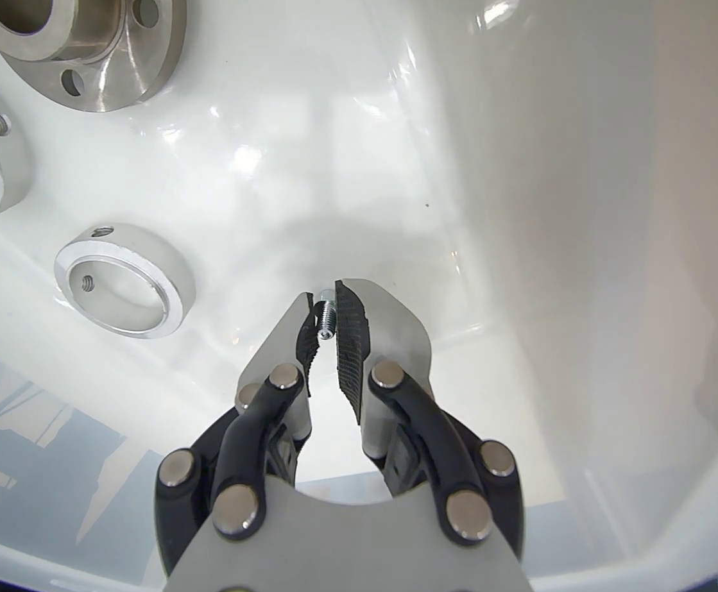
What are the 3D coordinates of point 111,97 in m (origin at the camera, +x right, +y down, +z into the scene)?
(-0.069, -0.055, 0.082)

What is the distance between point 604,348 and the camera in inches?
5.82

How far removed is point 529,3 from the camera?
0.072m

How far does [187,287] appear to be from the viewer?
0.127 m

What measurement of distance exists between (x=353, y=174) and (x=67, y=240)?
11.7 centimetres

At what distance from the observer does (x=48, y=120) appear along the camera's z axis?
91mm

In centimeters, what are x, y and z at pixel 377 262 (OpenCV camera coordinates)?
(0.6, -1.3, 12.3)

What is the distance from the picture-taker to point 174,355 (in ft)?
0.530

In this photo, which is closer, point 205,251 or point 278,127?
point 278,127

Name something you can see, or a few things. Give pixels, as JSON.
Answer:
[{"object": "screw", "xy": [326, 317]}]

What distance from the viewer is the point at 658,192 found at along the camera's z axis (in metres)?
0.101

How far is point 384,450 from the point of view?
0.295 ft

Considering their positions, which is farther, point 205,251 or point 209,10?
point 205,251

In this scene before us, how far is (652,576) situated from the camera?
0.068 metres

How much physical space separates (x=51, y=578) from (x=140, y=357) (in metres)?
0.097

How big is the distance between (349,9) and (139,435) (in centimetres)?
27.7

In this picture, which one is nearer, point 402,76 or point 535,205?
point 402,76

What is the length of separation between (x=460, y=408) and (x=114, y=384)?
0.686 feet
